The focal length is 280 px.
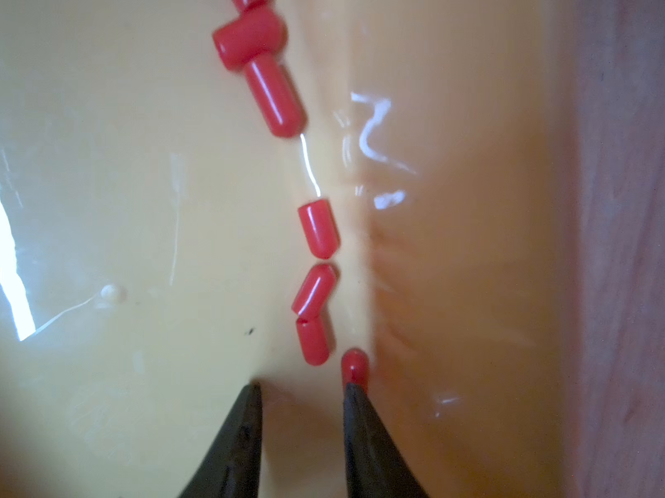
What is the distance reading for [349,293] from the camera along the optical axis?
0.358 feet

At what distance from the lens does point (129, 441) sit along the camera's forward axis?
0.284ft

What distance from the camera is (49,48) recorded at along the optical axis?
0.206 feet

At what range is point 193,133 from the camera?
78mm

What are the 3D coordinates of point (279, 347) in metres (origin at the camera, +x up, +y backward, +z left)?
(-0.033, -0.101, 0.020)

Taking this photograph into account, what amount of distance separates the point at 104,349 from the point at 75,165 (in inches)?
1.97

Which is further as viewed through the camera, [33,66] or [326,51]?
[326,51]

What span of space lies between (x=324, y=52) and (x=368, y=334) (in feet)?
0.32

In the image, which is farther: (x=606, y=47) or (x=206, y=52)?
(x=606, y=47)

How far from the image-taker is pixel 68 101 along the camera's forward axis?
0.217 ft

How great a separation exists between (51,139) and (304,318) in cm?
8.7

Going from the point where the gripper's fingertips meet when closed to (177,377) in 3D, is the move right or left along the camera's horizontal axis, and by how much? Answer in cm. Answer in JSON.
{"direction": "left", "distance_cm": 4.3}

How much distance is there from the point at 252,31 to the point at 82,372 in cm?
10.6

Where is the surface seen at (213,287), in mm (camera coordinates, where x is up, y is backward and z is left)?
(-12, -88, 39)

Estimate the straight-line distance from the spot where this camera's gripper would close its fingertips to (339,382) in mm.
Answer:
21

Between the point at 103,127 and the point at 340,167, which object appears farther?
the point at 340,167

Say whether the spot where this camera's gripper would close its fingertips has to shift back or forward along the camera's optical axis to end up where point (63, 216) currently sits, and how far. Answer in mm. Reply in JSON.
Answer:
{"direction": "back", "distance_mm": 26}

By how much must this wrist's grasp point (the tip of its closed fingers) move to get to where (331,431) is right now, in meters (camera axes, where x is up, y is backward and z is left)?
(-0.020, -0.020, -0.007)

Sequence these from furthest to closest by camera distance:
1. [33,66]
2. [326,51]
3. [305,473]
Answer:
[305,473], [326,51], [33,66]

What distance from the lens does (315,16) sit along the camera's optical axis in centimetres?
8.4

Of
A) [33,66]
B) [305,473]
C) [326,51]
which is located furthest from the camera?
[305,473]

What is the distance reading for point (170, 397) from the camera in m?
0.09

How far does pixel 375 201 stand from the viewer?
106 millimetres

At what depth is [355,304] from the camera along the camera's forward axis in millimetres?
111

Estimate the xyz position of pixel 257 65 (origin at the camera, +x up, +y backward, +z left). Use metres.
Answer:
(0.050, -0.079, 0.022)

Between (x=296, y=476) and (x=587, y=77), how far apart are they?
0.20m
